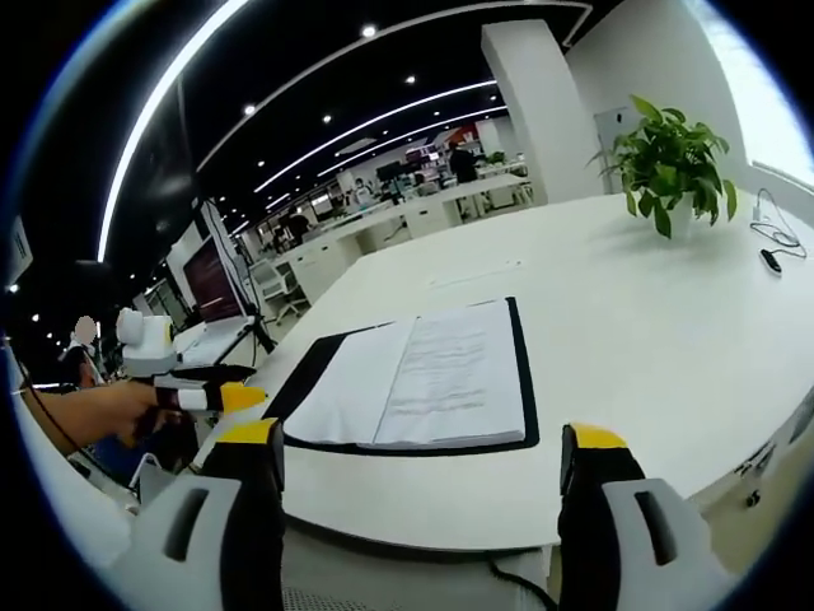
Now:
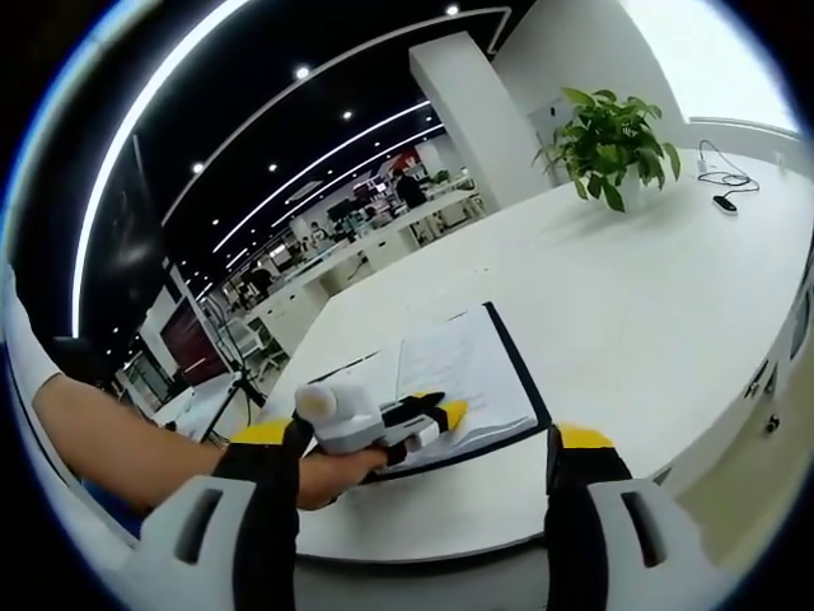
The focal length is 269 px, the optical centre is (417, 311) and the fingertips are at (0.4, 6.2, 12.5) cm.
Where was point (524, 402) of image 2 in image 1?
[517, 412]
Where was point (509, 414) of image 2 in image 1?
[500, 420]
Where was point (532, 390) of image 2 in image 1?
[529, 400]
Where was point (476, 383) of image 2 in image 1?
[477, 378]
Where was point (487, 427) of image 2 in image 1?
[475, 427]
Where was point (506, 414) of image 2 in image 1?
[497, 419]
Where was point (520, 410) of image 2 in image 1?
[512, 419]
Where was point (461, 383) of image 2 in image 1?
[462, 375]
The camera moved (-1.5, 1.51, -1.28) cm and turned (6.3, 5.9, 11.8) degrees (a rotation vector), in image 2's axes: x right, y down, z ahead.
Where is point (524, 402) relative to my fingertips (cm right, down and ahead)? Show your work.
Same point in image 1: (517, 412)
Lens distortion: small
With the camera's turn undone = (517, 412) rotated by (-6.3, -5.9, -11.8) degrees = (512, 422)
Parallax in y = 422 - 402 = 20 px
Pixels from centre = 422 - 311 = 111 px
Depth = (focal length * move down - pixels from centre * move ahead) / parallax = (269 * 1.51 - 111 * (-1.28)) / 20 = (406.19 - (-142.08)) / 20 = 548.27 / 20 = 27.4 cm
Right of the camera ≈ 12.0 cm
Down from the camera ≈ 10.3 cm
From the fingertips = (right, down, depth) - fingertips = (12.0, 10.3, 27.4) - (0.4, 6.2, 12.5) = (11.6, 4.1, 14.9) cm
Between the fingers? no
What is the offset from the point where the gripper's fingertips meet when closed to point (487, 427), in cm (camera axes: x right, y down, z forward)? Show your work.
Same point in image 1: (475, 427)
Lens distortion: too large to triangulate
Depth ≈ 27.9 cm
Right of the camera ≈ 8.0 cm
Down from the camera ≈ 13.1 cm
From the fingertips = (right, down, depth) - fingertips = (8.0, 13.1, 27.9) - (0.4, 6.2, 12.5) = (7.6, 6.9, 15.4) cm
Between the fingers? no
